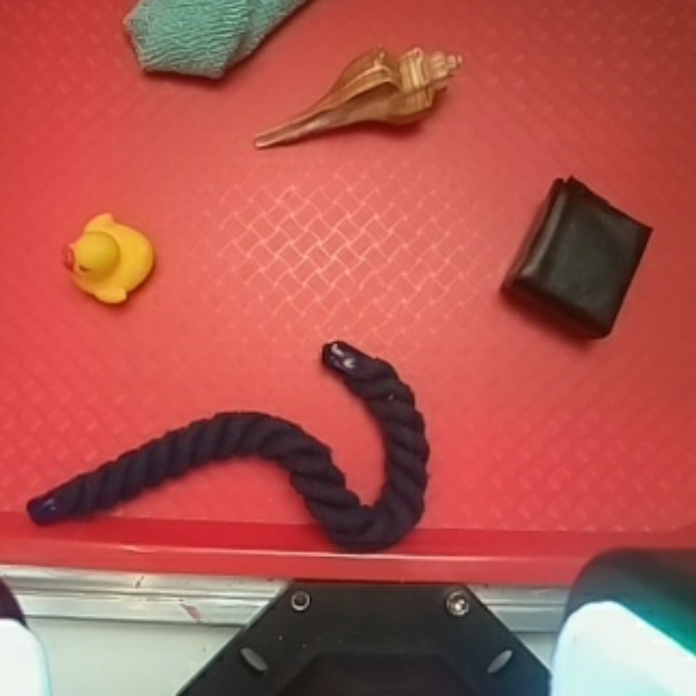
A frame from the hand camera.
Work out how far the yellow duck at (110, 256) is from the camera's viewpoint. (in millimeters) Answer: The yellow duck at (110, 256) is at a depth of 281 mm.
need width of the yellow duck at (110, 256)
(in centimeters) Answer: Width-wise, the yellow duck at (110, 256) comes in at 2.9 cm.
